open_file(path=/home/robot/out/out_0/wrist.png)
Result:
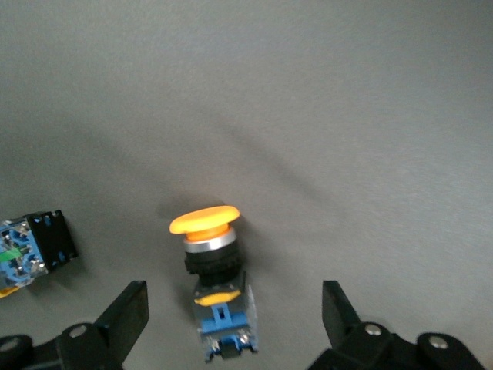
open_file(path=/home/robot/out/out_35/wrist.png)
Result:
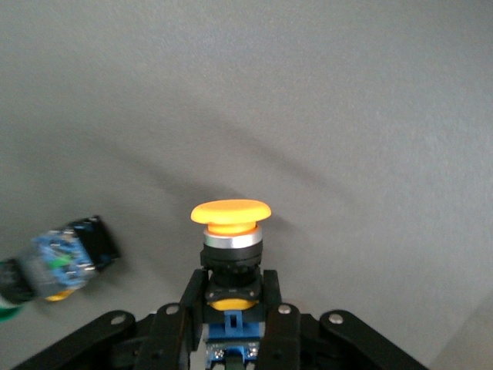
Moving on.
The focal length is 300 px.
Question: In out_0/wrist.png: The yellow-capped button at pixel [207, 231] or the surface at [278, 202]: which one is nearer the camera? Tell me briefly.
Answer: That's the yellow-capped button at pixel [207, 231].

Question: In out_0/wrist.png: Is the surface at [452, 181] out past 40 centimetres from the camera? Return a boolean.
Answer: false

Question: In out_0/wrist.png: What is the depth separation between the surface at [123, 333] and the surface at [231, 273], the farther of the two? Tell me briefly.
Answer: The surface at [231, 273] sits 3.9 centimetres further back.

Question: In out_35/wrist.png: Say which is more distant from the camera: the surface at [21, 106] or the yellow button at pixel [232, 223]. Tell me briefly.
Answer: My answer is the surface at [21, 106].

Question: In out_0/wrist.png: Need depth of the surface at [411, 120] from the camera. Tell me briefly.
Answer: The surface at [411, 120] sits about 18.3 centimetres away.

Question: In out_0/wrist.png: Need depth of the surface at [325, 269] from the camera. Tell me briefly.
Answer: Roughly 19.1 centimetres from the viewpoint.

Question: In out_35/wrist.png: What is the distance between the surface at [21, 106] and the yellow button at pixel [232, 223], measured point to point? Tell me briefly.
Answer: 16.2 centimetres

